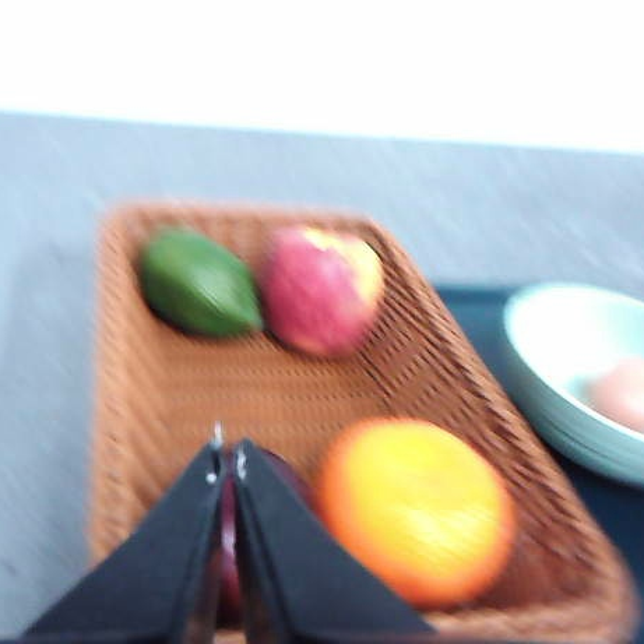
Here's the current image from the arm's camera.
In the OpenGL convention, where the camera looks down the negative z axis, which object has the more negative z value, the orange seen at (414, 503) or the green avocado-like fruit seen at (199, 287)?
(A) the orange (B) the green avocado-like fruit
B

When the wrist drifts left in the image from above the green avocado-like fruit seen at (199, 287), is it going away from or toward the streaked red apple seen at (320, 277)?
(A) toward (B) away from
B

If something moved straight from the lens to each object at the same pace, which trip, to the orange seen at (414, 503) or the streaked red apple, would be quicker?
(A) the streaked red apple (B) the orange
B

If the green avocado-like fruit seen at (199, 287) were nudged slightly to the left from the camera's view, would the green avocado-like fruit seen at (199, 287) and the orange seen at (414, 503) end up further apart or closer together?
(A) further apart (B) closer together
A

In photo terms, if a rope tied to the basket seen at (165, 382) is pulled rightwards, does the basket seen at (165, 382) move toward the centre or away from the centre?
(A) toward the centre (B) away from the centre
A

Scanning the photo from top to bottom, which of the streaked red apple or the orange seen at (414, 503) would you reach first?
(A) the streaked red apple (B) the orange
A

